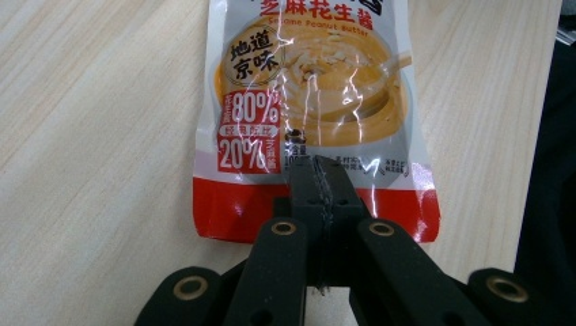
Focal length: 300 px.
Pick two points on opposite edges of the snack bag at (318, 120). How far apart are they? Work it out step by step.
Real span ≈ 9.1 cm
Edges: (200, 120), (417, 120)
Span in the image = 417 - 200 = 217 px
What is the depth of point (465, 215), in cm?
12.4
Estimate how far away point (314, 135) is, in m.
0.10
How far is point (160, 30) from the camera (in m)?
0.12
